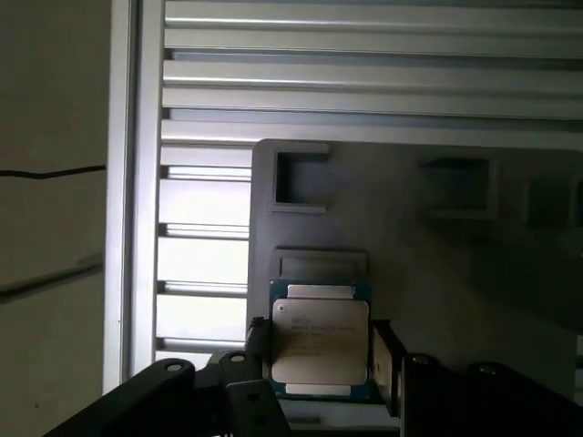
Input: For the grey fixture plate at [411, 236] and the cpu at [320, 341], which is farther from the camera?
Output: The grey fixture plate is the farther one.
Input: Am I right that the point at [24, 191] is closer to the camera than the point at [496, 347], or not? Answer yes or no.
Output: No.
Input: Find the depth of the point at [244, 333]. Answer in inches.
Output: Roughly 9.7 in.
